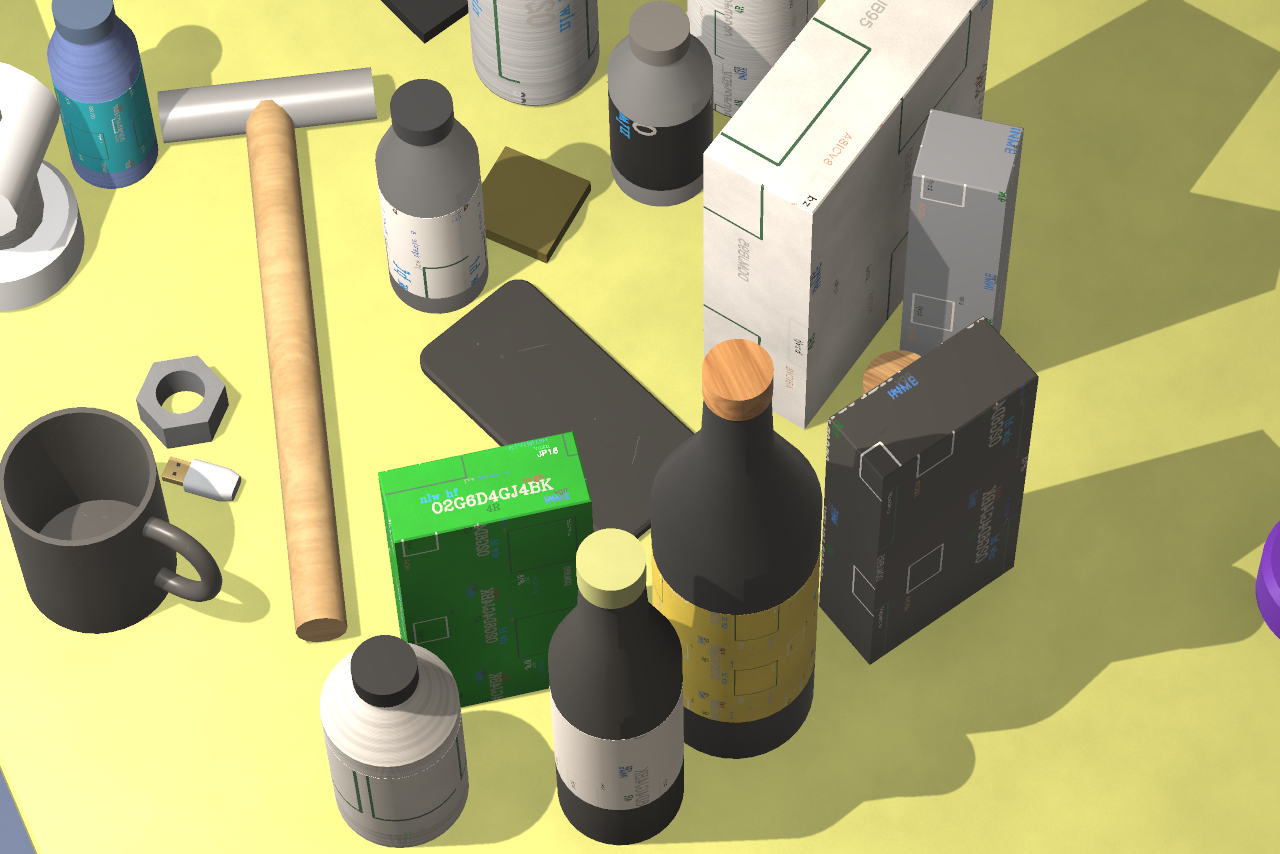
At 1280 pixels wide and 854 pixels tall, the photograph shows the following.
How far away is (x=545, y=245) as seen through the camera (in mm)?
2176

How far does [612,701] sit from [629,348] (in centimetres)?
30.5

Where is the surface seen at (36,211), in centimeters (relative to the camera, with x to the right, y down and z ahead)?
(-30.0, -10.7, 214.4)

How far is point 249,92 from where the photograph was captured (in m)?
2.20

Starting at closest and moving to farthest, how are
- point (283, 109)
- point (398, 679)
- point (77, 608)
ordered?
point (398, 679) < point (77, 608) < point (283, 109)

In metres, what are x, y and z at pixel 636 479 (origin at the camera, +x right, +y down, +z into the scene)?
(-0.002, 0.026, 2.109)

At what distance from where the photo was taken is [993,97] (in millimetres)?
2227

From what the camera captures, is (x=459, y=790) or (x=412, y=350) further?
(x=412, y=350)

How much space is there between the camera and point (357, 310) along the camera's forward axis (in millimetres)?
2169

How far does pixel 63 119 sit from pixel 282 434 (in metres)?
0.20

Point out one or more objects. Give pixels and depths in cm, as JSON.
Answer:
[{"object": "bottle", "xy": [660, 107], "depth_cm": 212.1}]

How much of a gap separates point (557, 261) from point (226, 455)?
197 millimetres

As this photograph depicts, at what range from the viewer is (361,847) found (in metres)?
2.02

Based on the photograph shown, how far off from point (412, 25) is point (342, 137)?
0.07 metres

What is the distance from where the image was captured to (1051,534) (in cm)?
210.0

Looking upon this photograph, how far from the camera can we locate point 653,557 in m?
1.93

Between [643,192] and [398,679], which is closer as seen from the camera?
[398,679]

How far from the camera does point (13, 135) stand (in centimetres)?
208.6
